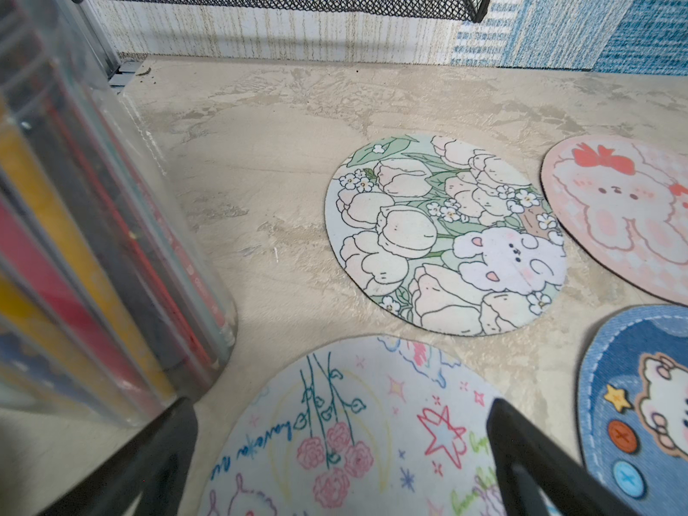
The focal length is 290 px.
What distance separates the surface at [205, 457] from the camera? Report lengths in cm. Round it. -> ~13 cm
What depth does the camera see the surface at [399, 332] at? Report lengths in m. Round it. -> ~0.17 m
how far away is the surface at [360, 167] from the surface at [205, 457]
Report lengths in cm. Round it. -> ~20 cm
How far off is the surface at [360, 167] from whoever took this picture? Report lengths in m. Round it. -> ~0.23 m
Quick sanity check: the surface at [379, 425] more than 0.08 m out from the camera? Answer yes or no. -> yes
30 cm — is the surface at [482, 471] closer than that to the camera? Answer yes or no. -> yes
